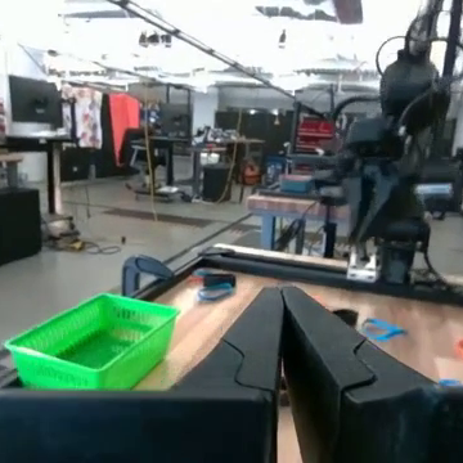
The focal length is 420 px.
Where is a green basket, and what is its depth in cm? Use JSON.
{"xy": [98, 346], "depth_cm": 49.4}
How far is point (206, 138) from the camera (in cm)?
524.1
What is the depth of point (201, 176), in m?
5.574
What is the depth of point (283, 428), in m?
0.380
